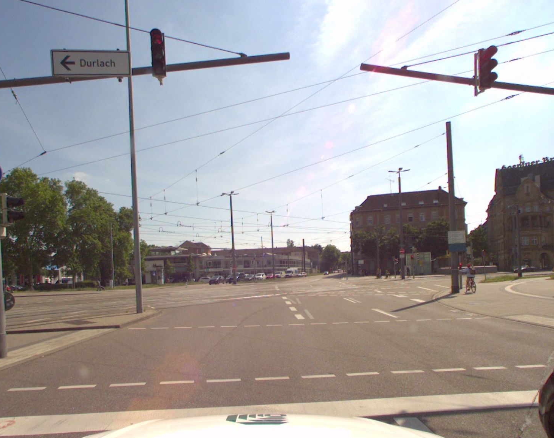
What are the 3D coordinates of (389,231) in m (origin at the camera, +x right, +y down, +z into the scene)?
(23.96, 3.06, 81.46)

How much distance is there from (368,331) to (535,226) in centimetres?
8918

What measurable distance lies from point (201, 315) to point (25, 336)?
6.10 meters

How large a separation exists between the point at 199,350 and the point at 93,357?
205 centimetres

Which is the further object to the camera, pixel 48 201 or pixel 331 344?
pixel 48 201

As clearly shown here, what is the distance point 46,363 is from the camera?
20.0 feet

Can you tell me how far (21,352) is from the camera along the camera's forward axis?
704 centimetres

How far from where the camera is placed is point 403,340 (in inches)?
319

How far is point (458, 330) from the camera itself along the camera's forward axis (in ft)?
31.6

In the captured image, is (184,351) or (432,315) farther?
(432,315)

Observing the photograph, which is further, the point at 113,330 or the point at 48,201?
the point at 48,201

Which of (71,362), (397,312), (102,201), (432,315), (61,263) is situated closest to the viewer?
(71,362)

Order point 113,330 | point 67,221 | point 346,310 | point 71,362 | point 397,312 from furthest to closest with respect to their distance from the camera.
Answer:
point 67,221 > point 346,310 > point 397,312 > point 113,330 > point 71,362

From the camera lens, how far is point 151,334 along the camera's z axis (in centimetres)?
939

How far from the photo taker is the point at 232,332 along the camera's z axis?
9499 mm

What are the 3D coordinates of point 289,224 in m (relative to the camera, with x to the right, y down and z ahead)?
(1.03, 0.57, 32.10)

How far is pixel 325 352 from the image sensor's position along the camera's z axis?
23.1ft

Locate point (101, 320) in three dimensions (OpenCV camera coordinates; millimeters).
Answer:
(-5944, 3349, 11719)

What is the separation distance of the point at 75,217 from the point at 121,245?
12.6 meters

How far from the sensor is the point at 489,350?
707cm

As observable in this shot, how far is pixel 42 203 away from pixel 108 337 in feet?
183

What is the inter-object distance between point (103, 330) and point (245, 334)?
4.29 metres

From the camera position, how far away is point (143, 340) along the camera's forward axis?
8.37 metres
